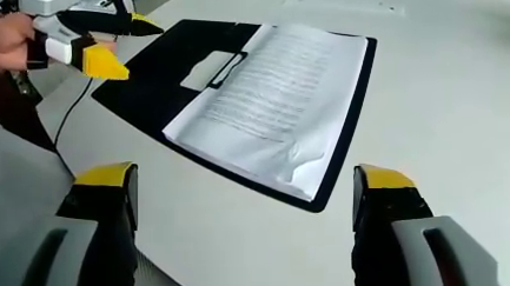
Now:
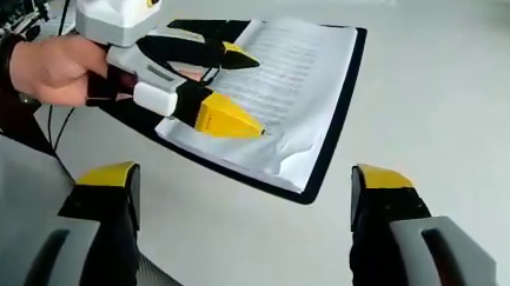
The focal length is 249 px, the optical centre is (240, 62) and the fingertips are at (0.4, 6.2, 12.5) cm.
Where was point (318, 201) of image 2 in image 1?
[327, 209]
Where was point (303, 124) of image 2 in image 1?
[314, 131]
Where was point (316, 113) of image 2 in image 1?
[327, 121]
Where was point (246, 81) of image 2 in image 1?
[257, 86]
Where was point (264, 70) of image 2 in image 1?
[274, 75]
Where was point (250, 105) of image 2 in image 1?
[260, 110]
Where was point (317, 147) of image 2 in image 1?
[328, 155]
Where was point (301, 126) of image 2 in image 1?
[312, 133]
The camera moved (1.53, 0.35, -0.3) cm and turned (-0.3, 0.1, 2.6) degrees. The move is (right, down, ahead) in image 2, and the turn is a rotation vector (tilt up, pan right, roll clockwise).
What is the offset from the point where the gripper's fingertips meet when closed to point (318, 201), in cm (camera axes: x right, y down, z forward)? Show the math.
In image 1: (327, 209)
Lens distortion: too large to triangulate
Estimated depth ~ 20.3 cm
Right of the camera ~ 7.5 cm
Down from the camera ~ 13.4 cm
From the fingertips = (right, down, depth) - fingertips = (7.5, 13.4, 20.3) - (0.4, 6.2, 12.5) = (7.1, 7.2, 7.8) cm
Would closing now pinch that exact spot? no
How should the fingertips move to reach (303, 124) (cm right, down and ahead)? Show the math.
In image 1: (314, 131)
Lens distortion: too large to triangulate
Estimated depth ~ 26.9 cm
Right of the camera ~ 7.1 cm
Down from the camera ~ 7.0 cm
From the fingertips = (right, down, depth) - fingertips = (7.1, 7.0, 26.9) - (0.4, 6.2, 12.5) = (6.7, 0.8, 14.4) cm
Would closing now pinch that exact spot? no
